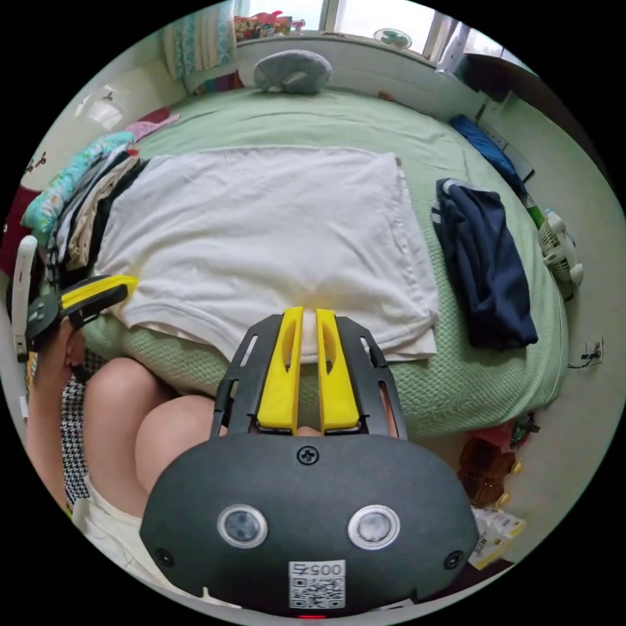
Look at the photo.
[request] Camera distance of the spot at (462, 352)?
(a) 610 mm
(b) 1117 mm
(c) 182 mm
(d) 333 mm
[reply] c
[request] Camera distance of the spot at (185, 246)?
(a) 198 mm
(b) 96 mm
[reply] a
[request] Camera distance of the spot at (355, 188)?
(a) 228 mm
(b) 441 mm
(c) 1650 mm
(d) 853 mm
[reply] a
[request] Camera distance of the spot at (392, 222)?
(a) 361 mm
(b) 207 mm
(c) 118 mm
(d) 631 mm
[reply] b
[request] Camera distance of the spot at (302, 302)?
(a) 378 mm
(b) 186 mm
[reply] b
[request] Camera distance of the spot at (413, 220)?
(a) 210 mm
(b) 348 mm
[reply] a
